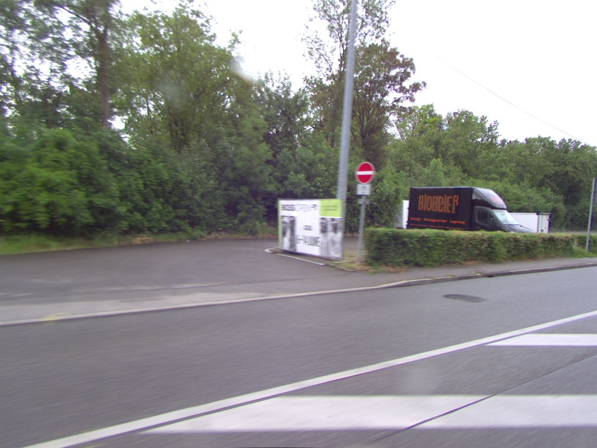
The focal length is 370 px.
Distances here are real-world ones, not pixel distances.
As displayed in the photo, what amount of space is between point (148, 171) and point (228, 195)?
5743 mm

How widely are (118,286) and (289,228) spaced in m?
6.93

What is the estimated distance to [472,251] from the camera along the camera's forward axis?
44.5 feet

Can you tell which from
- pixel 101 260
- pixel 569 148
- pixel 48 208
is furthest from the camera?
pixel 569 148

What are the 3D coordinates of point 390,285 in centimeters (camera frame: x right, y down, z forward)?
(212, 139, 869)

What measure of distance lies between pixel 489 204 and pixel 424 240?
8.47m

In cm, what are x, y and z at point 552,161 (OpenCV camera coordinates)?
(4274, -1021, 6453)

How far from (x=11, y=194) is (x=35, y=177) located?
95 cm

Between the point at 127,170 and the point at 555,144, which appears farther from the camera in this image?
the point at 555,144

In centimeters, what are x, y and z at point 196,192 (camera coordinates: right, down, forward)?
(-551, -163, 1959)

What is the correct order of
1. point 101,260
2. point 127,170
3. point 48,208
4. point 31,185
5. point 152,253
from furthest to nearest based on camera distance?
point 127,170, point 48,208, point 31,185, point 152,253, point 101,260

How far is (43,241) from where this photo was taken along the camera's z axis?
42.6 feet

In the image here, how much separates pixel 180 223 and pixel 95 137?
5.76 metres

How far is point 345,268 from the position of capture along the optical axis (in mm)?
10116

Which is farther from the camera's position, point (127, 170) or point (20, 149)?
point (127, 170)

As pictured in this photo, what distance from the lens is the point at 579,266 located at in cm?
1412

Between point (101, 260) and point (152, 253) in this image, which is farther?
point (152, 253)

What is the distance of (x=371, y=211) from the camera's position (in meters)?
27.9

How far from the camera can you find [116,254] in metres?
11.2

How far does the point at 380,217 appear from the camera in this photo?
94.1ft

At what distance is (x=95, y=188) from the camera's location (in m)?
15.5

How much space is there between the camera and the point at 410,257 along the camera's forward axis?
11.6m

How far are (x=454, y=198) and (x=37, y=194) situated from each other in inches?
733
